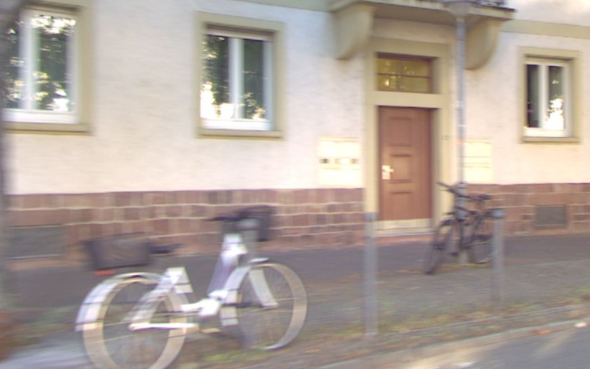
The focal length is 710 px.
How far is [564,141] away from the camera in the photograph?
13.6m

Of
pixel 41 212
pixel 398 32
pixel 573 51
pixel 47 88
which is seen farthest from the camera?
pixel 573 51

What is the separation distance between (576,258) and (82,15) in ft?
24.9

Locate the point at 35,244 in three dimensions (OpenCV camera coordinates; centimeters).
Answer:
(-333, 74, 955)

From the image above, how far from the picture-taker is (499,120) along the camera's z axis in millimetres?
13090

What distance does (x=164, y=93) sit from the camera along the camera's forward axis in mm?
10423

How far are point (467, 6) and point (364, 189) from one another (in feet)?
11.2

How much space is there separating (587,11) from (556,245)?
5092 millimetres

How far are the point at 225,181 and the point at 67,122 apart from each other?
242cm

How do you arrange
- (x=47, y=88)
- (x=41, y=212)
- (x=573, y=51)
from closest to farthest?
(x=41, y=212) → (x=47, y=88) → (x=573, y=51)

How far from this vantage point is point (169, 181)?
34.3ft

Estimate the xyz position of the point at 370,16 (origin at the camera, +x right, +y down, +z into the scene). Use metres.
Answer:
(1.29, -2.76, 12.01)

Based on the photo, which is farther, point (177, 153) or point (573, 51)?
point (573, 51)

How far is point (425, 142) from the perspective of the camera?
12.8 metres

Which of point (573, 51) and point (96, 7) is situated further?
point (573, 51)

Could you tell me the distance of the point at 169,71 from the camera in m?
10.4

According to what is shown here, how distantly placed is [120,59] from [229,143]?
1.98m

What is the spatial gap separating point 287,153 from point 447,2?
3392mm

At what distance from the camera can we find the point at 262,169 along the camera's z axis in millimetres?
11166

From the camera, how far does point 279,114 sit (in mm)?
11294

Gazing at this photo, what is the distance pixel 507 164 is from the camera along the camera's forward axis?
1316cm

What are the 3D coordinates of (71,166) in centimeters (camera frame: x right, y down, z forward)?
(-296, -24, 975)

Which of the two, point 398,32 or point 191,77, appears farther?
point 398,32
